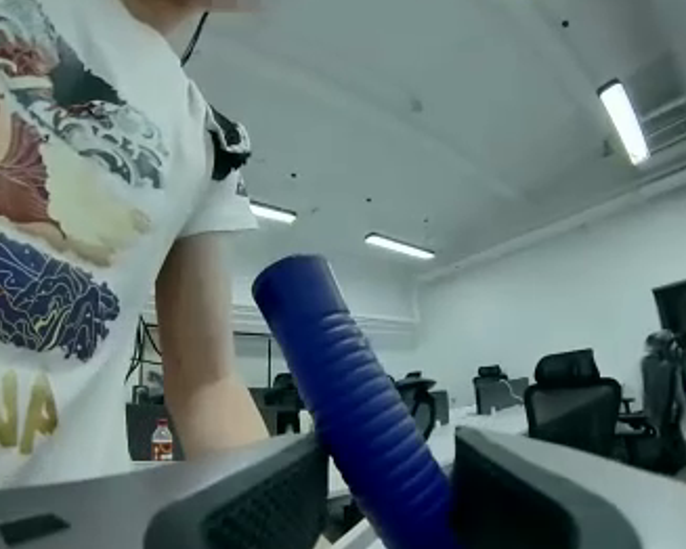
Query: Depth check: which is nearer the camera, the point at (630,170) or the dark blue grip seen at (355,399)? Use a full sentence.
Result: Between the point at (630,170) and the dark blue grip seen at (355,399), the one more in the foreground is the dark blue grip seen at (355,399).
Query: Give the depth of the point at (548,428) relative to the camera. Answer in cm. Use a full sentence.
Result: The depth of the point at (548,428) is 131.6 cm.
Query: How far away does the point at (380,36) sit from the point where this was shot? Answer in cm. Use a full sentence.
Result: The distance from the camera to the point at (380,36) is 220.8 cm.
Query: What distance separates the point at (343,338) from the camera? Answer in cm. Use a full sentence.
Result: From the viewpoint of this photo, the point at (343,338) is 10.9 cm away.
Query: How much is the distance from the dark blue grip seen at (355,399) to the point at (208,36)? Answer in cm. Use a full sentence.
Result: The Euclidean distance from the dark blue grip seen at (355,399) to the point at (208,36) measures 308.7 cm.
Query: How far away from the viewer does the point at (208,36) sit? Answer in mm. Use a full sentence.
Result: The distance between the lens and the point at (208,36) is 2177 mm.
